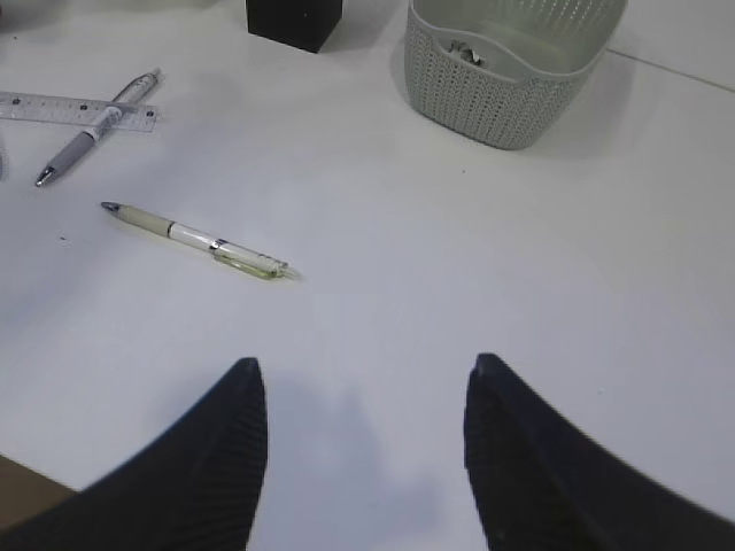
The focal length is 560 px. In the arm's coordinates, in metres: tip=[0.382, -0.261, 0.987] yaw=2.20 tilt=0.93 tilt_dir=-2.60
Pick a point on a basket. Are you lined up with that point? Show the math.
Basket: pixel (504, 69)
Where the gripper would land, going straight down: (313, 490)
Error right in the picture ≈ 0.130 m
Error up in the picture ≈ 0.282 m
Picture right, in the arm's axes = (cos(yaw), sin(yaw)) = (cos(2.20), sin(2.20)) = (-0.589, 0.808)
Picture up, in the arm's axes = (-sin(yaw), cos(yaw)) = (-0.808, -0.589)
Move = error right · picture right + error up · picture up = 0.130 · (-0.589, 0.808) + 0.282 · (-0.808, -0.589) = (-0.304, -0.061) m
Goal = tip + move = (0.382, -0.261) + (-0.304, -0.061) = (0.078, -0.322) m
Distance to move = √((-0.304)² + (-0.061)²) = 0.310 m
Lined up (within 0.02 m)? 0.310 ≥ 0.02, so no
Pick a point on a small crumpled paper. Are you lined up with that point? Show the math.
Small crumpled paper: pixel (465, 49)
Where the gripper would land, going straight down: (313, 490)
Error right in the picture ≈ 0.101 m
Error up in the picture ≈ 0.297 m
Picture right, in the arm's axes = (cos(yaw), sin(yaw)) = (cos(2.20), sin(2.20)) = (-0.589, 0.808)
Picture up, in the arm's axes = (-sin(yaw), cos(yaw)) = (-0.808, -0.589)
Move = error right · picture right + error up · picture up = 0.101 · (-0.589, 0.808) + 0.297 · (-0.808, -0.589) = (-0.299, -0.093) m
Goal = tip + move = (0.382, -0.261) + (-0.299, -0.093) = (0.083, -0.354) m
Distance to move = √((-0.299)² + (-0.093)²) = 0.313 m
Lined up (within 0.02 m)? 0.313 ≥ 0.02, so no
